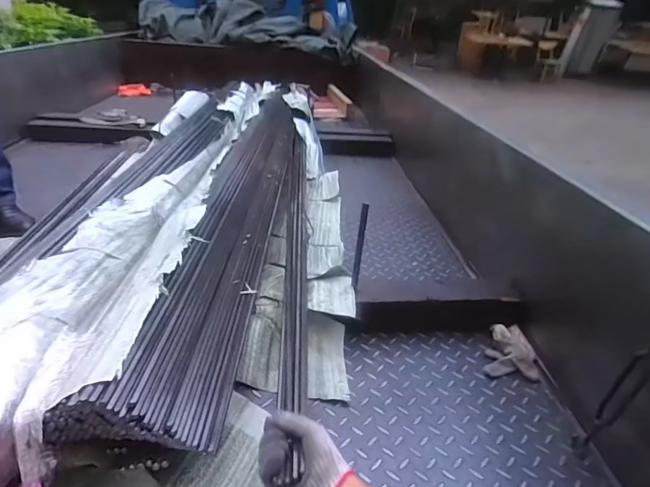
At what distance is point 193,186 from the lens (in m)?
1.269

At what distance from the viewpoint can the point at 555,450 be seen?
2.514 feet

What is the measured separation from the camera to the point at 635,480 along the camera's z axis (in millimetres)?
687

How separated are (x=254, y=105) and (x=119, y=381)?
1818 millimetres

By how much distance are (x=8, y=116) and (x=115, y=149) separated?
0.689 metres

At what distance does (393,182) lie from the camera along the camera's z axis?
191.1cm

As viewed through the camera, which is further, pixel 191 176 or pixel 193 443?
pixel 191 176

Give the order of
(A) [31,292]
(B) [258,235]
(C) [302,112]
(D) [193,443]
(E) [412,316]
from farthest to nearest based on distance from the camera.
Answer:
1. (C) [302,112]
2. (B) [258,235]
3. (E) [412,316]
4. (A) [31,292]
5. (D) [193,443]

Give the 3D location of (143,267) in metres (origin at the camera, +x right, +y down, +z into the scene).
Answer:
(-0.347, 0.047, 0.838)

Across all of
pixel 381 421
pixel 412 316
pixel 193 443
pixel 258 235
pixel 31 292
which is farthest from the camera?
pixel 258 235

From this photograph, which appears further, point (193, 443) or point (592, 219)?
point (592, 219)

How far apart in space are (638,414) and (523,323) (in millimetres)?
374

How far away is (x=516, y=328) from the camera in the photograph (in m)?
1.020

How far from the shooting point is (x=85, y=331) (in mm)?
685

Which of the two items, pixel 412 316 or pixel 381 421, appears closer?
pixel 381 421

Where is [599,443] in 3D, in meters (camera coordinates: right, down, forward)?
(0.474, 0.344, 0.755)

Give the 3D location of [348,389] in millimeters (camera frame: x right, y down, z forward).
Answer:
(46, 283, 849)

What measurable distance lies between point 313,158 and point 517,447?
4.485ft

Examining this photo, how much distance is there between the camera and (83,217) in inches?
35.61

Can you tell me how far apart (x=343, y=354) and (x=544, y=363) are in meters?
0.434

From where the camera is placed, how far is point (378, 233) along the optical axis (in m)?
1.438

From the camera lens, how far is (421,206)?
164.2 centimetres

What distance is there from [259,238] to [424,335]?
0.471m
